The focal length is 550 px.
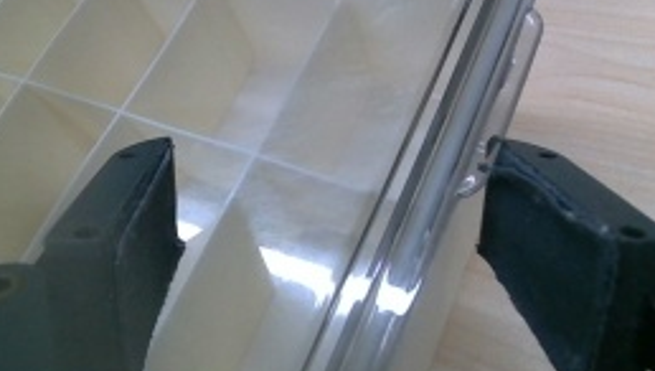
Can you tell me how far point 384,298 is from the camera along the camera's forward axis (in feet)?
0.32

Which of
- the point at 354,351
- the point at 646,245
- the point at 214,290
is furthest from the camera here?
the point at 214,290

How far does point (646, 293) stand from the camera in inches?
2.85

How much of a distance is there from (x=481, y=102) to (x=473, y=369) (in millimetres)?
83

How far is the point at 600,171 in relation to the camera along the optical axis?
17.6 cm

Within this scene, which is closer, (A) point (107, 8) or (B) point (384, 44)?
(B) point (384, 44)

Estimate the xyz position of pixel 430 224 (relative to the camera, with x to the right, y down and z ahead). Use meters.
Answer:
(0.018, 0.007, 0.103)

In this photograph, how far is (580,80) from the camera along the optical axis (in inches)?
7.54

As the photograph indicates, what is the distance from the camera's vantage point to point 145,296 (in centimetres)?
7.9

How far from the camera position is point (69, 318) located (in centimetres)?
6.8

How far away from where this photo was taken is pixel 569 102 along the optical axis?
0.19 meters

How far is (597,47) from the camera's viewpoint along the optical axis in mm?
195

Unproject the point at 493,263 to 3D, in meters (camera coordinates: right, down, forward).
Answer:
(0.028, 0.013, 0.098)

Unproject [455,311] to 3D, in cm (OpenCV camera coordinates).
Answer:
(3.7, 3.7, 16.9)

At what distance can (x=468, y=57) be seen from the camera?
116 mm

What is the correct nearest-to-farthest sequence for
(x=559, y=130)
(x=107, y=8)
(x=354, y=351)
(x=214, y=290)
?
(x=354, y=351), (x=214, y=290), (x=559, y=130), (x=107, y=8)

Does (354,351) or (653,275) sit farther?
(354,351)

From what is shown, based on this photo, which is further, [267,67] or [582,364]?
[267,67]

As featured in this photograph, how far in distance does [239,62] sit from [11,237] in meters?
0.11

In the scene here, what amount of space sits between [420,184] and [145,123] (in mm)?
104

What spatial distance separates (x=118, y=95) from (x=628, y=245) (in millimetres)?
216

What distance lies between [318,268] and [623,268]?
0.12 meters

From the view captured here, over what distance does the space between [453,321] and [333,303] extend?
3.11 inches
